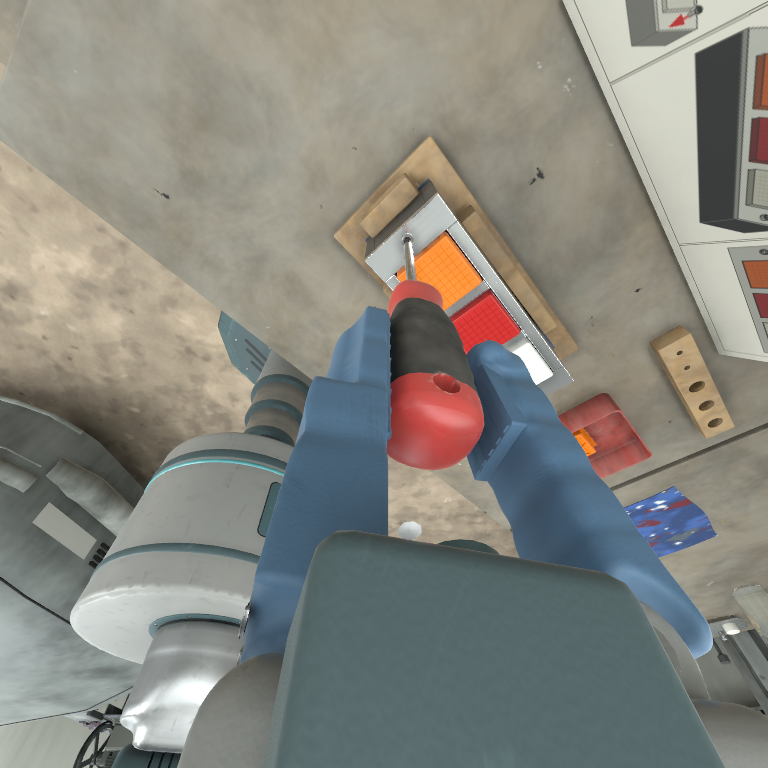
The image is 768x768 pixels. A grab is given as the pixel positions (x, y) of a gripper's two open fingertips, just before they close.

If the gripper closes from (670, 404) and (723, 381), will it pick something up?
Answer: Yes

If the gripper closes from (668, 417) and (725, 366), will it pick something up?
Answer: Yes

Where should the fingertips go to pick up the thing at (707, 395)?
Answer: [[666, 396], [717, 371]]

